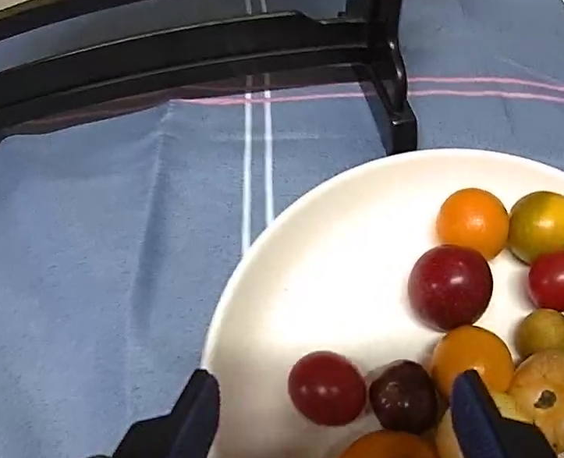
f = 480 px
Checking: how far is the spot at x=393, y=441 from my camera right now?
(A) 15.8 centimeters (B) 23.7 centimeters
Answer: (A) 15.8 centimeters
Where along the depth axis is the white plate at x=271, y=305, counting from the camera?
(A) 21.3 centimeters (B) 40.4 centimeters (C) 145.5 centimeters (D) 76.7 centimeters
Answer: (A) 21.3 centimeters
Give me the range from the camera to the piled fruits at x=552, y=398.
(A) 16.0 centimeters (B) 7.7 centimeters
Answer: (A) 16.0 centimeters
